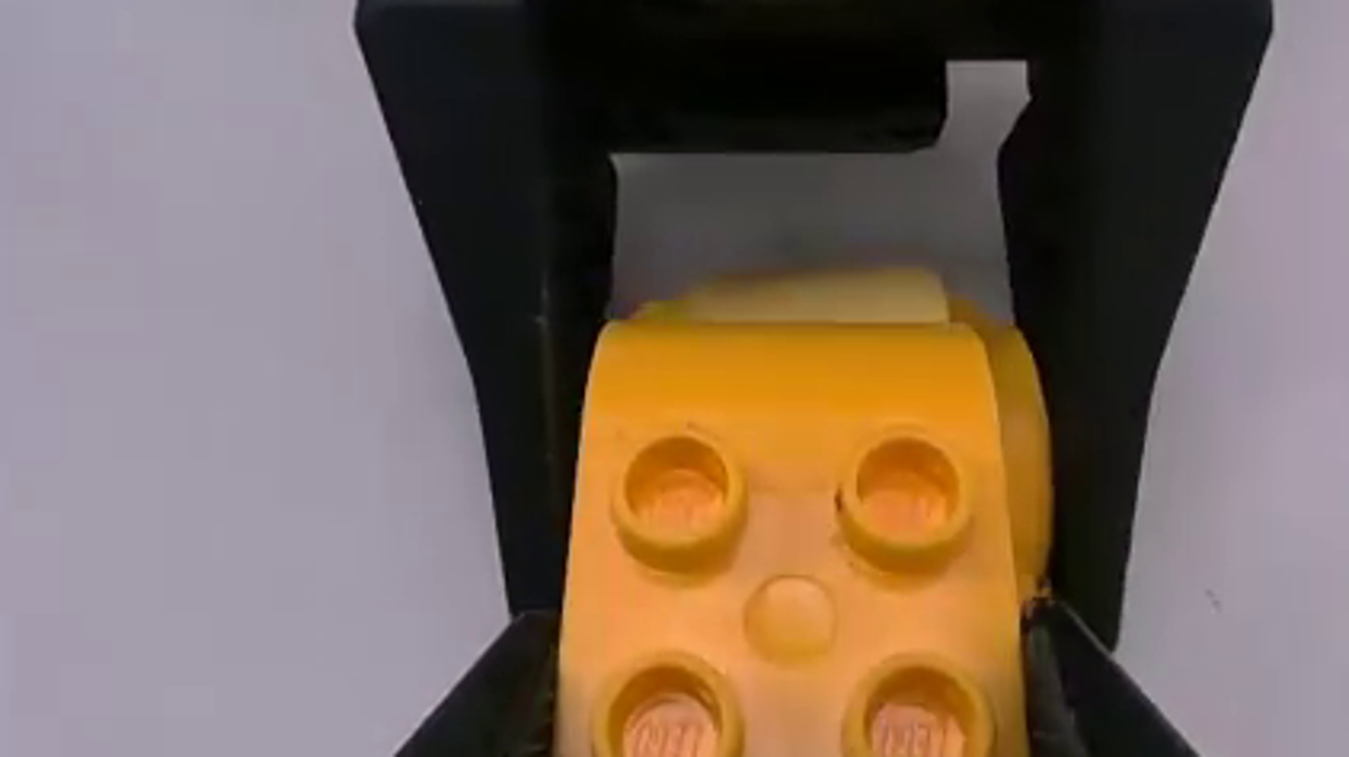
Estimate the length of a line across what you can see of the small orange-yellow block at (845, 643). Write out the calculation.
Actual size ≈ 3.0 cm
Edges: (564, 643), (1018, 643)
Size in the image = 1018 − 564 = 454 px
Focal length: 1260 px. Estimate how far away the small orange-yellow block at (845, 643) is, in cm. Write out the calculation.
Distance from the camera = focal length × actual size ÷ size in the image = 1260 × 3.0 ÷ 454 = 8.3 cm
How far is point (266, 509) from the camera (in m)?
0.177
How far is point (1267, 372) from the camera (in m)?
0.194
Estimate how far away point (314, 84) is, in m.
0.227
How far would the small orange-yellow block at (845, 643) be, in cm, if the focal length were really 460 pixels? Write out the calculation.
Distance from the camera = focal length × actual size ÷ size in the image = 460 × 3.0 ÷ 454 = 3.0 cm
